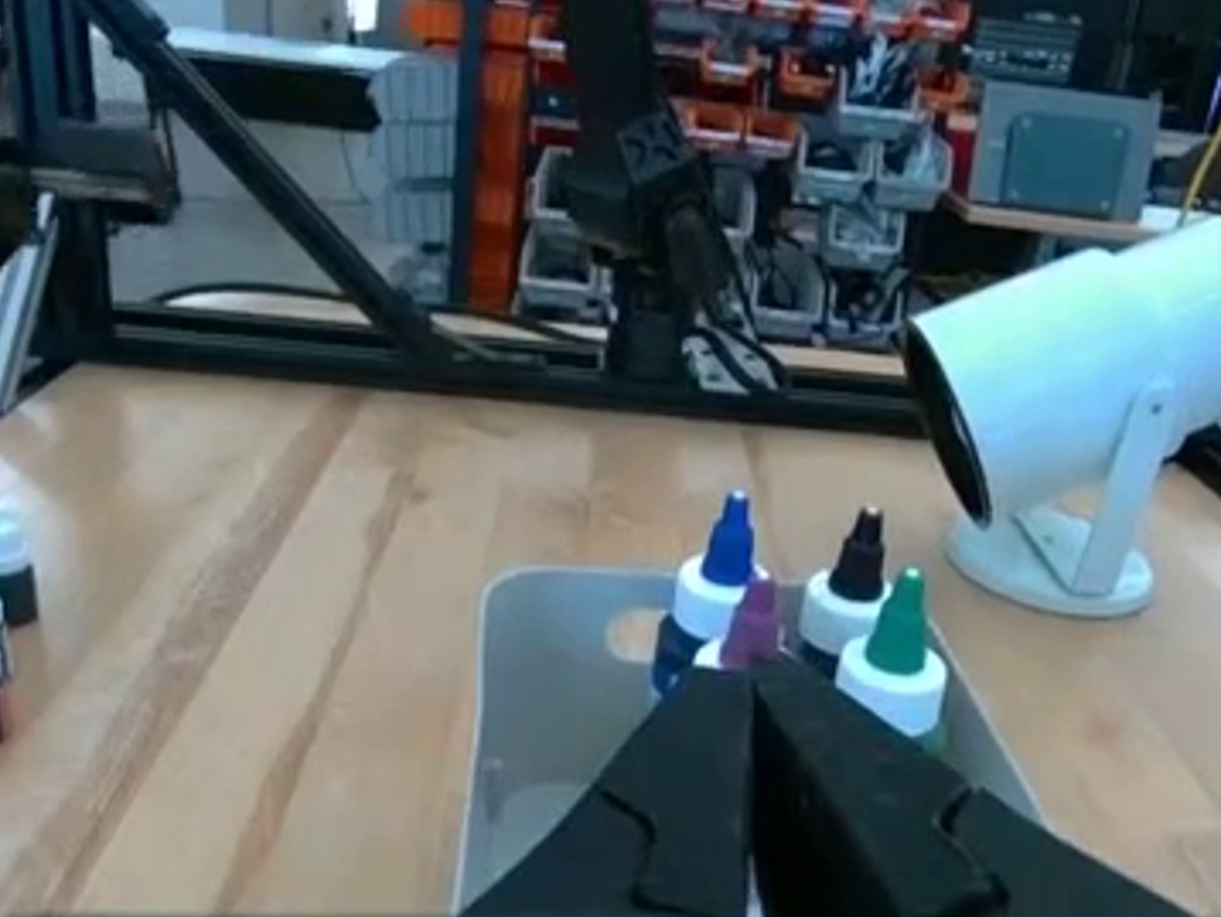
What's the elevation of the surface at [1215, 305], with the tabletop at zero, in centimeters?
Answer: approximately 15cm
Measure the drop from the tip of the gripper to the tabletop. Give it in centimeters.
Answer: approximately 19cm
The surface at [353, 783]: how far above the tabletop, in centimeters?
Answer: approximately 0cm
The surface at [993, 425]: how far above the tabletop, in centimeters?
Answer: approximately 9cm
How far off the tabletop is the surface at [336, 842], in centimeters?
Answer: approximately 0cm
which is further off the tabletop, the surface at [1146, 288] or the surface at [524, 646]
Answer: the surface at [1146, 288]
